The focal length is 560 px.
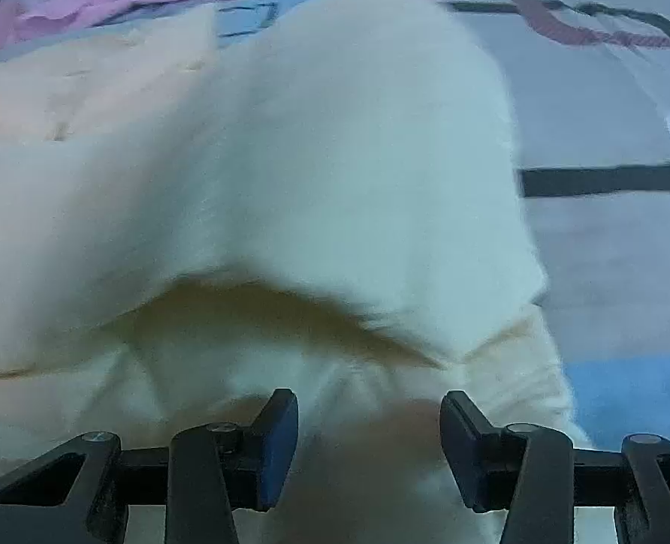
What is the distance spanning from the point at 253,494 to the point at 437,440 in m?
0.061

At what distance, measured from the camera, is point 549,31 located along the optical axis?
0.374 meters

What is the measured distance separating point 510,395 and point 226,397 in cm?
7.9

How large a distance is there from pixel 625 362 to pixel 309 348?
0.399 ft

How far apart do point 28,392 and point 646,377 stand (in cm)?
22.7

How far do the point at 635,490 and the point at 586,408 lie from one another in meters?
0.118

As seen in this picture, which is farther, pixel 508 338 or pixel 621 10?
pixel 621 10

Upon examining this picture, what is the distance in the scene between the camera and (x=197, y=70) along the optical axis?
316 millimetres

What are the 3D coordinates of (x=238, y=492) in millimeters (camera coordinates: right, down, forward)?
(-17, 39, 93)

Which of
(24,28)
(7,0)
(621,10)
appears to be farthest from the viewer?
(7,0)

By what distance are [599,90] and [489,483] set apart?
0.300m

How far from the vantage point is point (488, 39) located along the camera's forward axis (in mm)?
372

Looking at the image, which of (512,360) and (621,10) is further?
(621,10)

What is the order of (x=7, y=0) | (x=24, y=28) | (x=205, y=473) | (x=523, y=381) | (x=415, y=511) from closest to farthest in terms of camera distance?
1. (x=205, y=473)
2. (x=415, y=511)
3. (x=523, y=381)
4. (x=24, y=28)
5. (x=7, y=0)

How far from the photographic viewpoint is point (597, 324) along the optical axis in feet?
0.665

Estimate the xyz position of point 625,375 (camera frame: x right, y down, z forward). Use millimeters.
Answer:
(107, 39, 185)

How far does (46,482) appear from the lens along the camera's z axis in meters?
0.079

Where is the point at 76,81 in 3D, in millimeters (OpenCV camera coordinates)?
(-179, -130, 342)

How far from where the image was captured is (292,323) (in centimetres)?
15.6

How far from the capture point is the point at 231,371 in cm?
15.4

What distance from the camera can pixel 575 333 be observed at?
202 mm

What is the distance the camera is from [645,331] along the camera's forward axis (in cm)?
19.5
